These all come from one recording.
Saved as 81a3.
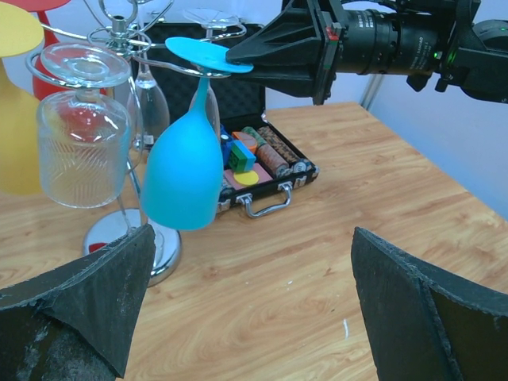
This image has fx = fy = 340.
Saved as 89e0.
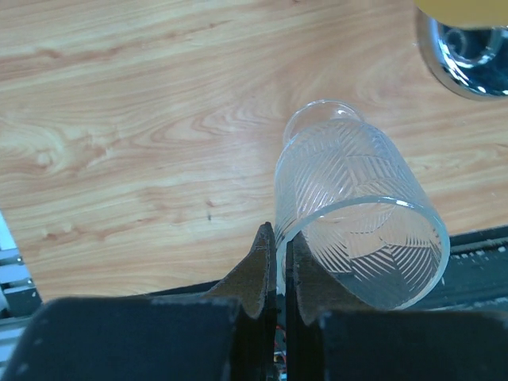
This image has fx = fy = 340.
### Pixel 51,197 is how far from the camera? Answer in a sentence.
Pixel 51,197 appears at a camera distance of 37.1 centimetres.

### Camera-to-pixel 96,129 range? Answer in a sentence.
Pixel 96,129 sits 34.7 centimetres from the camera.

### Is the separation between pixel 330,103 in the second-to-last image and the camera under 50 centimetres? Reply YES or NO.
NO

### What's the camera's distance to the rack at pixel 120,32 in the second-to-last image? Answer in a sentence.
The camera is separated from the rack at pixel 120,32 in the second-to-last image by 31.4 centimetres.

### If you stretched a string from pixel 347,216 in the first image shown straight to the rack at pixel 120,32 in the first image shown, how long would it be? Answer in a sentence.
The direct distance between pixel 347,216 in the first image shown and the rack at pixel 120,32 in the first image shown works out to 52.4 centimetres.

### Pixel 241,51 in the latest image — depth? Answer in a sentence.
Pixel 241,51 in the latest image appears at a camera distance of 31.6 centimetres.

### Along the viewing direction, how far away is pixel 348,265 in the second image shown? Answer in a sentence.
Pixel 348,265 in the second image shown lies at roughly 15.6 centimetres from the camera.

